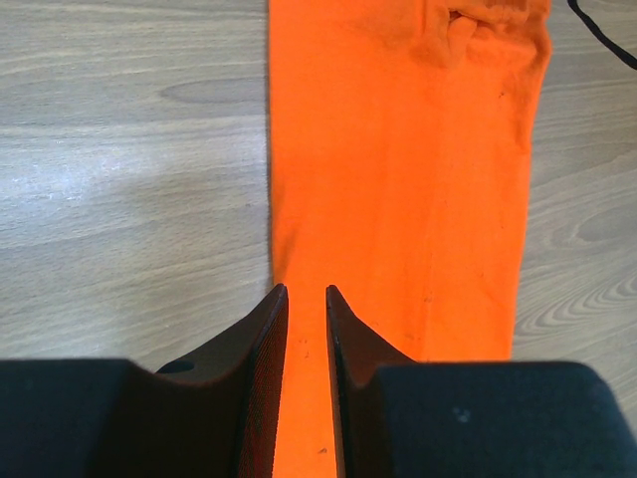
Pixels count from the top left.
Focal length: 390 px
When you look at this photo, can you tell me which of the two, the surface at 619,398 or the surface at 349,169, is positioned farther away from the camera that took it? surface at 619,398
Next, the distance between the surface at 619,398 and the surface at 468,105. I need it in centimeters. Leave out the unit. 35.2
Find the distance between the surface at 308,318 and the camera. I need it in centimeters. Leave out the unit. 25.7
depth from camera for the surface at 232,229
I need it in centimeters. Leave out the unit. 23.4
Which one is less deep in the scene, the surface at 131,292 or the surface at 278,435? surface at 131,292
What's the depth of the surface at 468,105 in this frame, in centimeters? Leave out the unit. 28.1
